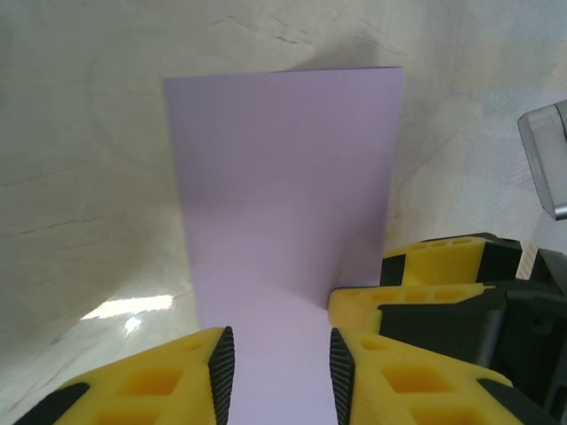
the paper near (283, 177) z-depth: 131 millimeters
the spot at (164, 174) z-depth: 98 millimeters
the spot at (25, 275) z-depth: 81 millimeters
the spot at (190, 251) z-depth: 112 millimeters
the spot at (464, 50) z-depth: 200 millimeters
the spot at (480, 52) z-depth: 217 millimeters
